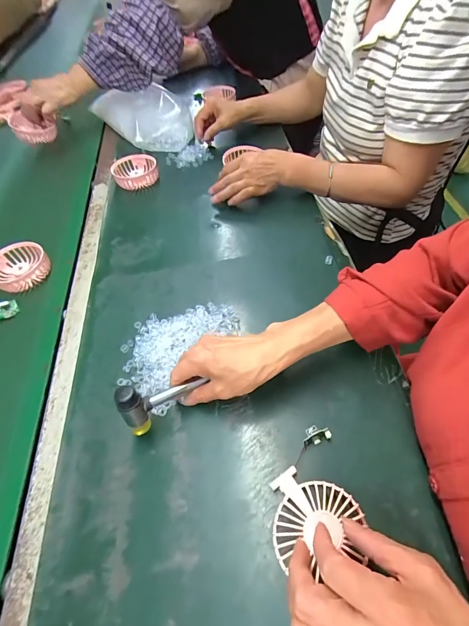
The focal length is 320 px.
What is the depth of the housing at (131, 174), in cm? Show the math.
Endpoints: (110, 172), (158, 172)
Actual size ≈ 9.9 cm
Size in pixels = 158 − 110 = 48 px
Distance = focal length × actual size ÷ size in pixels = 320 × 9.9 ÷ 48 = 66.0 cm
